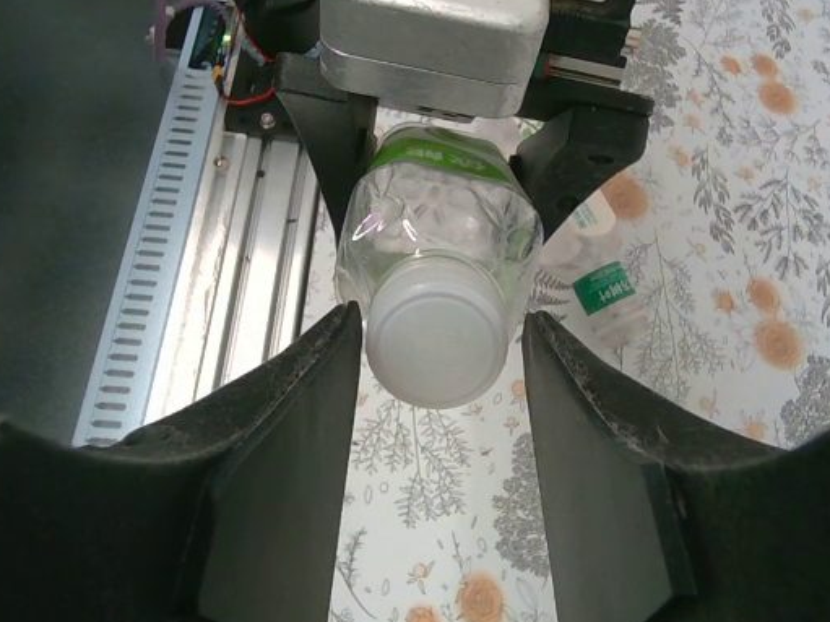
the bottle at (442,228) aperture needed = 5.2 centimetres
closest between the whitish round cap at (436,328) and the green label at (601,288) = the whitish round cap
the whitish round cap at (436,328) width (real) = 3.0 centimetres
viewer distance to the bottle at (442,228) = 16.3 centimetres
